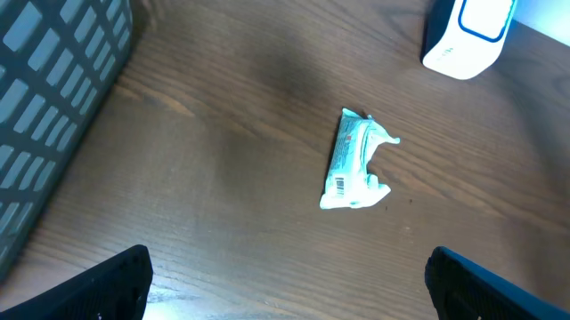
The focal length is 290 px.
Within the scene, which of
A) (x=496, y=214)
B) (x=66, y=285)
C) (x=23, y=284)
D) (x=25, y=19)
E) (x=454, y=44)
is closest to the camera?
(x=66, y=285)

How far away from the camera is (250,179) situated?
1.102 feet

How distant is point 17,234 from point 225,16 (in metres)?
0.32

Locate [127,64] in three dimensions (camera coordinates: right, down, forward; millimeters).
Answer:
(-182, -110, 328)

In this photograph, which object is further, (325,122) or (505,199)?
(505,199)

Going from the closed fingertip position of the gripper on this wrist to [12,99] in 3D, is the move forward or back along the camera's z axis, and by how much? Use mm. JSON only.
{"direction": "forward", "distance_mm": 70}

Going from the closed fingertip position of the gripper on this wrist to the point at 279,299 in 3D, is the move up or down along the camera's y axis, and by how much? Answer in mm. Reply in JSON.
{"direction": "down", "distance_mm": 119}

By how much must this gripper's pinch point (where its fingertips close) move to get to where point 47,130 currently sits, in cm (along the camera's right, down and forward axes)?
(-17.8, -5.7, 11.8)

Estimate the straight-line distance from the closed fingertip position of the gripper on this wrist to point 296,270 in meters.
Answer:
0.25

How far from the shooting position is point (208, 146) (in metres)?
0.33

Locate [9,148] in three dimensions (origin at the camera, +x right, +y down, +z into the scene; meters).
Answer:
(-0.176, -0.008, 0.181)

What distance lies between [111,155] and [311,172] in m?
0.22

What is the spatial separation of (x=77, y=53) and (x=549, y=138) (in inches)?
24.79

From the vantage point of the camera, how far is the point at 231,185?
32.9 centimetres

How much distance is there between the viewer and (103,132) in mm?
308

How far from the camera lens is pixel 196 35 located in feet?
1.16

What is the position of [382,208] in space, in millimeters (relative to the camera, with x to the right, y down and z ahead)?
(121, 61, 368)

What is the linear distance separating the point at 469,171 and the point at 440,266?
38.9cm

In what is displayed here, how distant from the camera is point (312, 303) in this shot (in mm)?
326

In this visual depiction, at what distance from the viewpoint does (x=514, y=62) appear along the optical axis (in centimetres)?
47.5

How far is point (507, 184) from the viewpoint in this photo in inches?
16.66

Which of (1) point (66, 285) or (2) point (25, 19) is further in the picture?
(2) point (25, 19)

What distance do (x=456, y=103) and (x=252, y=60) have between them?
0.31 metres

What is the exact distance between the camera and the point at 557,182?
447 millimetres

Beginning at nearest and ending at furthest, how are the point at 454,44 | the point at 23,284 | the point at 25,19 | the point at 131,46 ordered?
1. the point at 25,19
2. the point at 23,284
3. the point at 131,46
4. the point at 454,44

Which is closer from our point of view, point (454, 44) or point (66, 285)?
point (66, 285)

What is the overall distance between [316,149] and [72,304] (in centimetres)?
31.2
